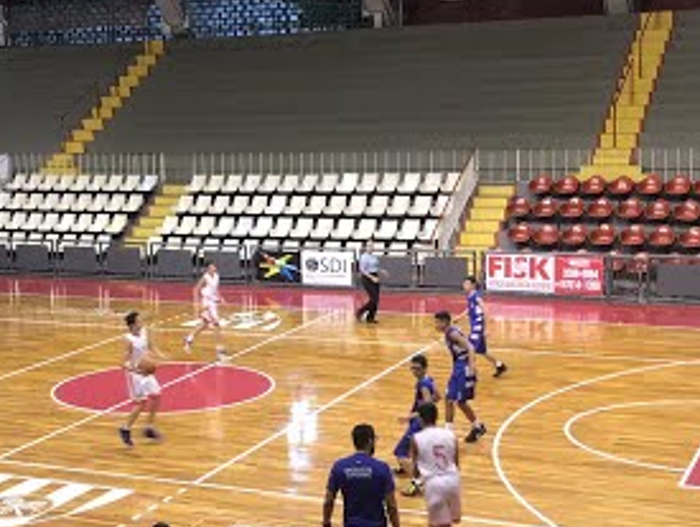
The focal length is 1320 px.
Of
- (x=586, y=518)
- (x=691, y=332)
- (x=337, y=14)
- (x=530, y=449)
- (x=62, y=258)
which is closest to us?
(x=586, y=518)

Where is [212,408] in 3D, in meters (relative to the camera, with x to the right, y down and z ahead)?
(-1.73, 1.82, 16.44)

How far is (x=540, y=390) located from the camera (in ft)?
56.9

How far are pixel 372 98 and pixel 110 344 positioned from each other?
14391mm

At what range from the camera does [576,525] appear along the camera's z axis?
474 inches

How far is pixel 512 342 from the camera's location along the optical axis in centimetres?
2076

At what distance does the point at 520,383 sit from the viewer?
58.6 feet

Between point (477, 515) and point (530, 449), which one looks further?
point (530, 449)

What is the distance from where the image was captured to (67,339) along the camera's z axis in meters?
21.1

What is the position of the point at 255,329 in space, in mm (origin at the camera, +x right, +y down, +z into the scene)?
(-1578, 1107, 22004)

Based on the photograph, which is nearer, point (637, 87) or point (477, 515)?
point (477, 515)

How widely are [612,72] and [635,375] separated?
1519cm

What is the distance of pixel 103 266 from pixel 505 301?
29.0 ft

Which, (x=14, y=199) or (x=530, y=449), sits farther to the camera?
(x=14, y=199)

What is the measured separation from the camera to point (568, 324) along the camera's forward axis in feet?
72.9

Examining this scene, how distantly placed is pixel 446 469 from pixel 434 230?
1739 cm

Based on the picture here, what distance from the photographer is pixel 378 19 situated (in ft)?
118

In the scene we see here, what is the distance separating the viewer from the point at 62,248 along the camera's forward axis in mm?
28539

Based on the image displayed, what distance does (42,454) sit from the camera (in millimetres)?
14237

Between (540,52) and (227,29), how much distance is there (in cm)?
943

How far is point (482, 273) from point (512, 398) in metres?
8.69

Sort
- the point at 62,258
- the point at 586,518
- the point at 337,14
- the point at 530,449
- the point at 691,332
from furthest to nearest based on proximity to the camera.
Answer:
the point at 337,14 → the point at 62,258 → the point at 691,332 → the point at 530,449 → the point at 586,518

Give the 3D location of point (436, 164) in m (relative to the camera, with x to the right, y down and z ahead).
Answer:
(1.91, -2.21, 30.06)
